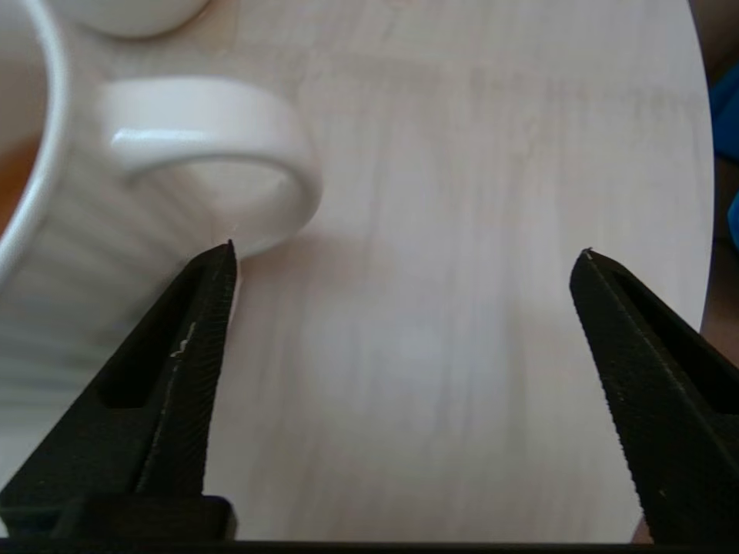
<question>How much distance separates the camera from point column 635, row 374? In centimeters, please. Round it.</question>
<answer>Approximately 9 centimetres</answer>
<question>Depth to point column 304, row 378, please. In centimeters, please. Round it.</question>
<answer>Approximately 15 centimetres</answer>
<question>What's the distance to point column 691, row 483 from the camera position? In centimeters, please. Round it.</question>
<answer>Approximately 7 centimetres</answer>
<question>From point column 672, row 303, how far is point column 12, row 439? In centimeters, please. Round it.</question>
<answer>Approximately 21 centimetres</answer>
